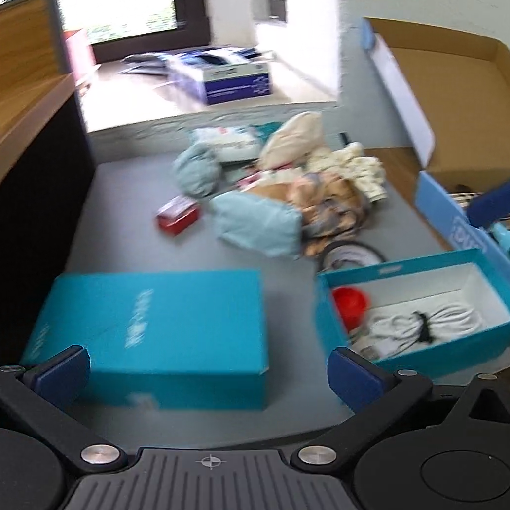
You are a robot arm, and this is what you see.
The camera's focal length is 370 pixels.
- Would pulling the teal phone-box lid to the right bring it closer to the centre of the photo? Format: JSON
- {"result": "yes"}
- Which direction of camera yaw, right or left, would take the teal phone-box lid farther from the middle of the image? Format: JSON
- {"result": "right"}
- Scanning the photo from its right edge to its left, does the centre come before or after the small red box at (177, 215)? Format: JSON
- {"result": "before"}
